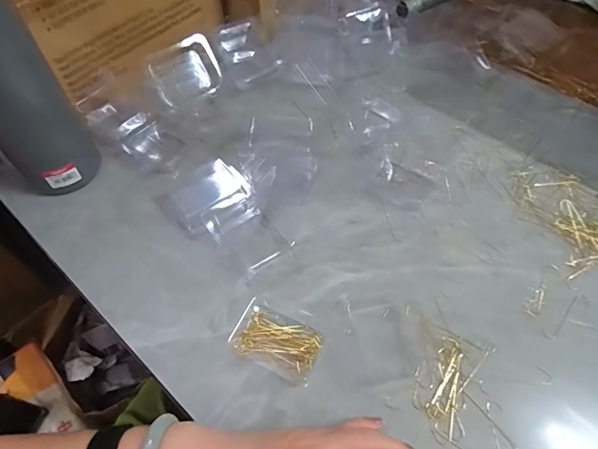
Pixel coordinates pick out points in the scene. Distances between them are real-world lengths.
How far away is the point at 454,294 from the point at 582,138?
0.954 feet

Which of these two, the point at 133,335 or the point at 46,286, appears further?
the point at 46,286

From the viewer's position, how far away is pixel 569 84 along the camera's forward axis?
0.599 meters

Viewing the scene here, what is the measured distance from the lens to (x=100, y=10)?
46.8 centimetres

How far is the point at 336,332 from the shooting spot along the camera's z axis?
1.233 ft

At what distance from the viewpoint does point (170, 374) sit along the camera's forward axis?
0.351 metres

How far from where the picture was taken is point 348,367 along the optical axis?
35.8cm

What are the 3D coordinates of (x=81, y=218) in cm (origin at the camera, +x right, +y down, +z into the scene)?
(-24.0, -0.7, 45.5)

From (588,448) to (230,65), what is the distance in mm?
574

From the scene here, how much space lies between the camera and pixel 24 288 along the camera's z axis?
67.8cm

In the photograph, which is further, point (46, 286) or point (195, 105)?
point (46, 286)

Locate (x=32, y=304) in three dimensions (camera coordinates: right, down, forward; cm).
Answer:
(-46.3, 13.9, 71.6)

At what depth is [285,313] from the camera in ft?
1.264

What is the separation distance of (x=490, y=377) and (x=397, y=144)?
0.920 feet

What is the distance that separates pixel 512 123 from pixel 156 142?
44.7cm

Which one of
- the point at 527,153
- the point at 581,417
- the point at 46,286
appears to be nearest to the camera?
the point at 581,417

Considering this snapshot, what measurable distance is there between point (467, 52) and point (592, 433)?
482 mm

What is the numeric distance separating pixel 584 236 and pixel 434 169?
0.548ft

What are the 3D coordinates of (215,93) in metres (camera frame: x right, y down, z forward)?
(-0.117, -0.185, 0.580)

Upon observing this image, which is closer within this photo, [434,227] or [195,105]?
[434,227]

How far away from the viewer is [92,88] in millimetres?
511

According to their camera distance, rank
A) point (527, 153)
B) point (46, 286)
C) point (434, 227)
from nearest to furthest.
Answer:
point (434, 227), point (527, 153), point (46, 286)

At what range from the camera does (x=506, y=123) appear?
1.732 feet
